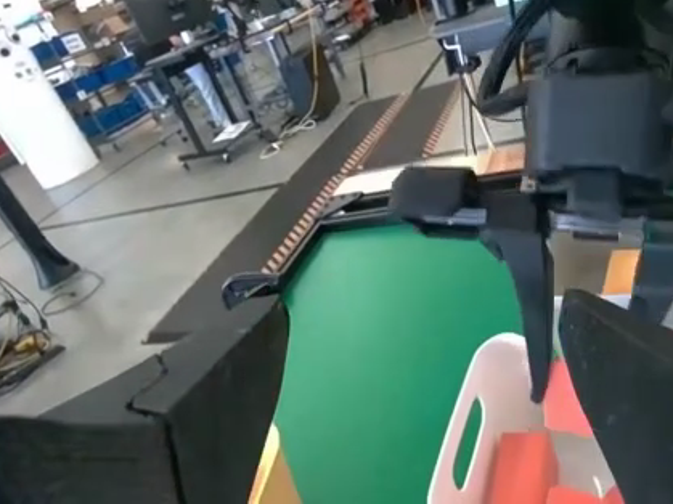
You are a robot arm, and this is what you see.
**My fingers need to get to the orange block at (526,466). Left or right, up or down, forward or back, by how much each? Give it in centimeters. Just the number. Count right and down and forward as positive.**
[8.1, 20.1, 15.7]

